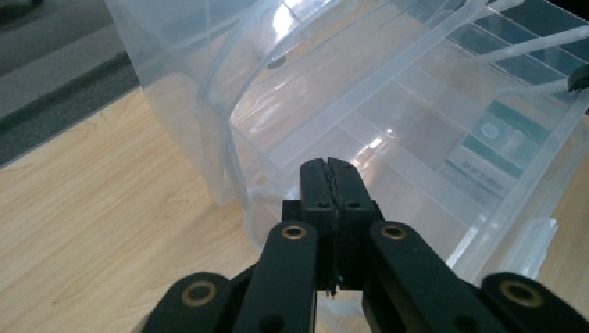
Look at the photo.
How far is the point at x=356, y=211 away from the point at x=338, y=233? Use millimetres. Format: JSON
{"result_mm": 8}
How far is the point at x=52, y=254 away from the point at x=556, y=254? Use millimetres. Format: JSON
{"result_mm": 545}
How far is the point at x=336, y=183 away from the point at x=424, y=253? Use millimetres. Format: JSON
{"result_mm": 36}
